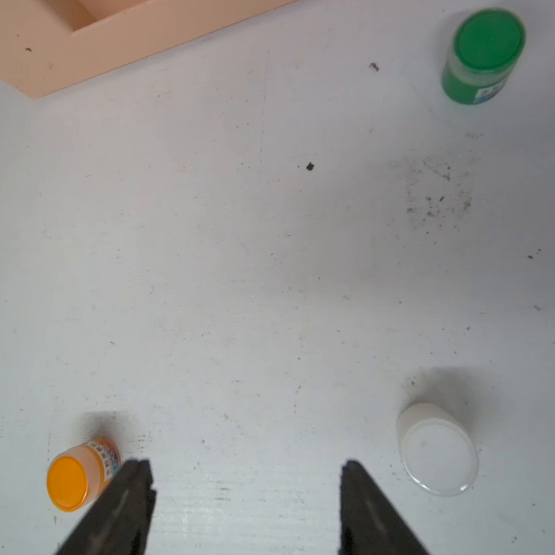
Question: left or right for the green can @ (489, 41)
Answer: For the green can @ (489, 41), it's right.

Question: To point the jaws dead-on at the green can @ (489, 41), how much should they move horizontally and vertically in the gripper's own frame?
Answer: Go 12.7 cm to the right and 9.3 cm up.

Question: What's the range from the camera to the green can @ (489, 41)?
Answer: Estimated at 19.6 cm.

